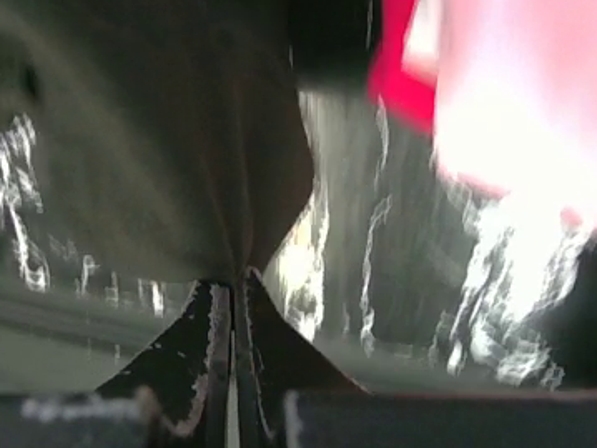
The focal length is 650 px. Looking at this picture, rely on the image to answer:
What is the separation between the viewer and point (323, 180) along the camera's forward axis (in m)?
0.353

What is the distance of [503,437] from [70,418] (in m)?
0.022

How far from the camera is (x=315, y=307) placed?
384 mm

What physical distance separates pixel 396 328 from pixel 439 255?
5.2cm

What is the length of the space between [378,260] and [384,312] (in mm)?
31

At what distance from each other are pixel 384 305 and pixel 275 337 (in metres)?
0.274

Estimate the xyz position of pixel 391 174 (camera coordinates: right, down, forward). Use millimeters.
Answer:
(47, -26, 337)

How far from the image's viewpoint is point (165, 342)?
0.096m

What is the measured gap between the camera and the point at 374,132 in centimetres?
33.3

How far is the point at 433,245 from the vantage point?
34.3 cm

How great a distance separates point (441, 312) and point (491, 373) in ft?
0.137

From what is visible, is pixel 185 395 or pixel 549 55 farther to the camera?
pixel 549 55

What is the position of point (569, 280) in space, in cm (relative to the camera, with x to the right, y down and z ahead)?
(12.9, 2.7, 32.4)

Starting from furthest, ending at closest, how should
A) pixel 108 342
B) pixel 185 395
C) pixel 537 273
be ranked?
pixel 108 342, pixel 537 273, pixel 185 395

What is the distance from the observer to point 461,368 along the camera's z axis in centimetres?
36.3

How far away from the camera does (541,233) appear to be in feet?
1.053

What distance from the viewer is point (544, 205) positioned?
0.264 meters

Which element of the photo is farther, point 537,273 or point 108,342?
point 108,342

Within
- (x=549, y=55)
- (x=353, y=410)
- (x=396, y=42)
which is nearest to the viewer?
(x=353, y=410)

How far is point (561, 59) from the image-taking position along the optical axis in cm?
23.3

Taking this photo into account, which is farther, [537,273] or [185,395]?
[537,273]

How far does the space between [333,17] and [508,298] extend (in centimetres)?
16.6

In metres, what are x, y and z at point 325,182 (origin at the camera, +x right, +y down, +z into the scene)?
(0.014, -0.023, 0.352)
